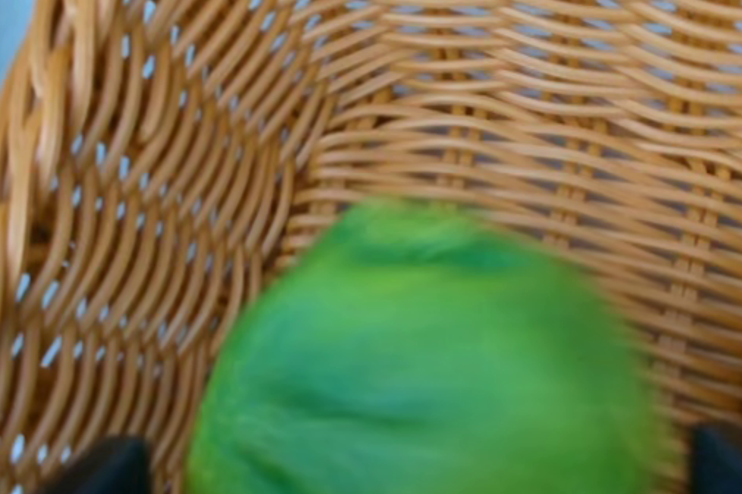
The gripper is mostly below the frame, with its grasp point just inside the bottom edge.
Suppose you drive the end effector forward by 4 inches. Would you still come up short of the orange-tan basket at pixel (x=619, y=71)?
No
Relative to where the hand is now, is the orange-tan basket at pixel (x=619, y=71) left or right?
right
